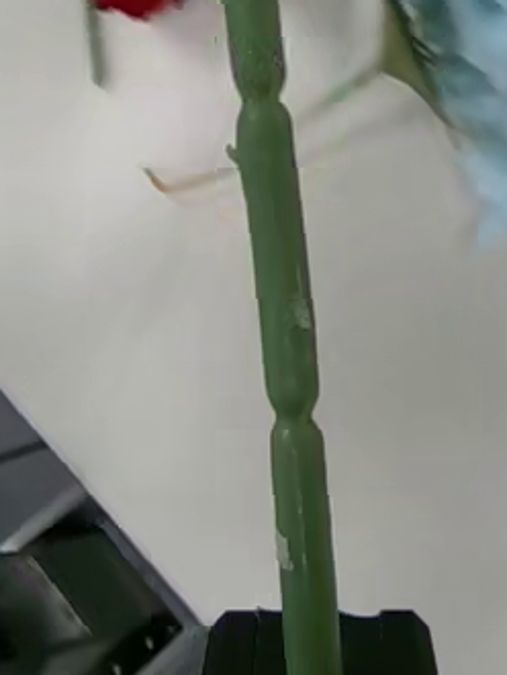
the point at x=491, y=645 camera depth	39.5 centimeters
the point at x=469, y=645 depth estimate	40.4 centimeters
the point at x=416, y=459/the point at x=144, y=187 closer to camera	The point at x=416, y=459
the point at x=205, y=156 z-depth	43.7 centimeters
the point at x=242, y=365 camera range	45.3 centimeters
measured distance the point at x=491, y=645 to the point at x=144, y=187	30.4 centimeters
